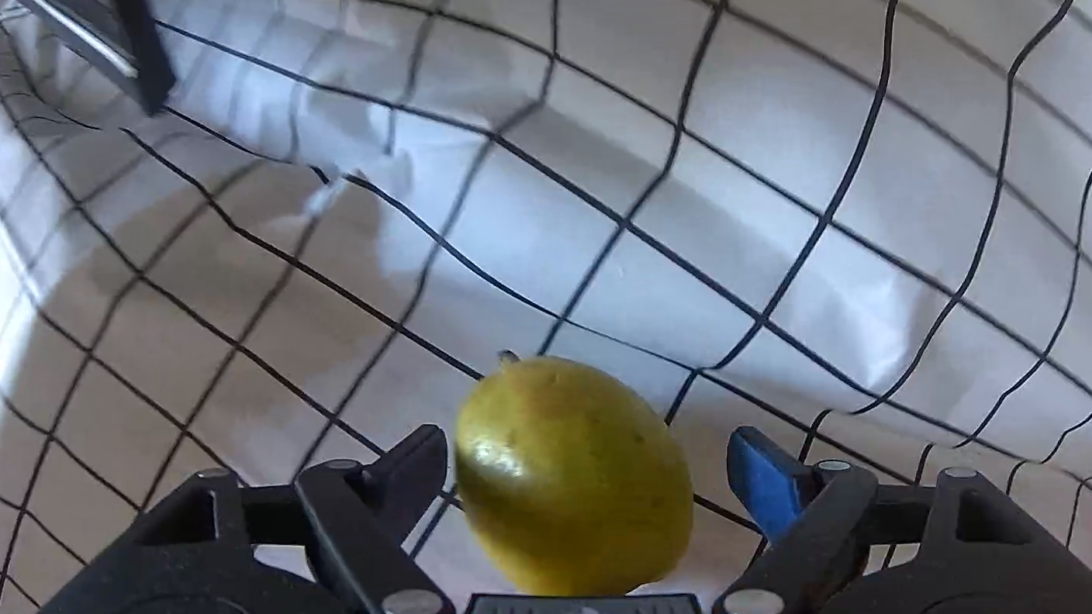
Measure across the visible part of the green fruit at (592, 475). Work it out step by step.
Physical size ≈ 4.9 cm
Edges: (455, 475), (689, 475)
Size in pixels = 689 - 455 = 234 px
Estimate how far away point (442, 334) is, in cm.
19.6
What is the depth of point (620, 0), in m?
0.144
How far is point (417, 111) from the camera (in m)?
0.188
